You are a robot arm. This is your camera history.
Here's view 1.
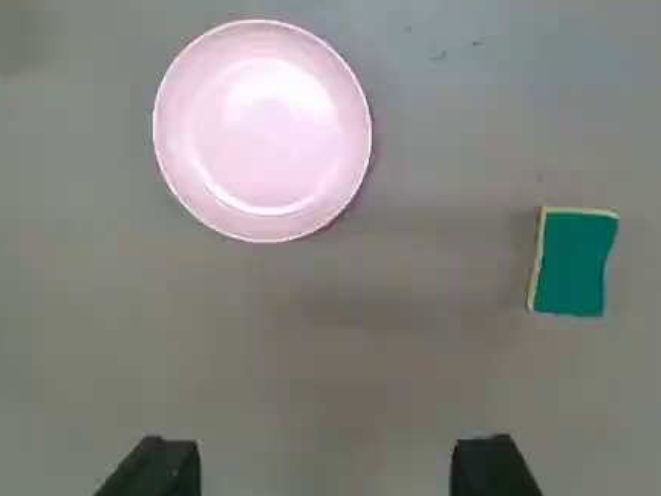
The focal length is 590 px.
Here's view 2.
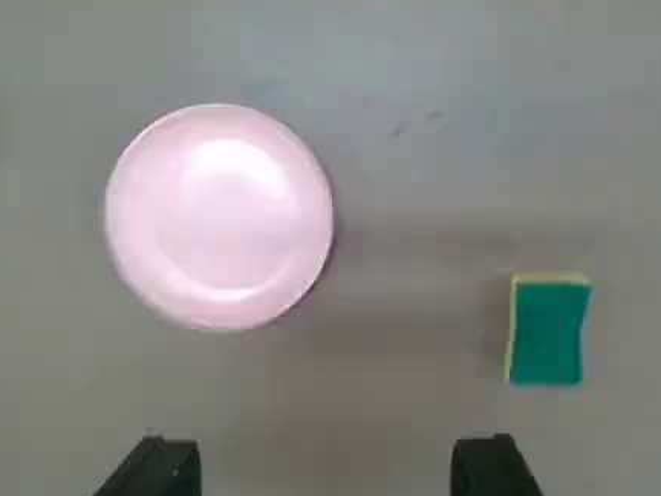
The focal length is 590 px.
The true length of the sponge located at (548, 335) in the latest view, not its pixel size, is 103 mm.
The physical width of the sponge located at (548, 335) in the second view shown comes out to 69 mm.
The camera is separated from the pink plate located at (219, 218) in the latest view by 538 mm.
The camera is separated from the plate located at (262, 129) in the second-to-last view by 552 mm.
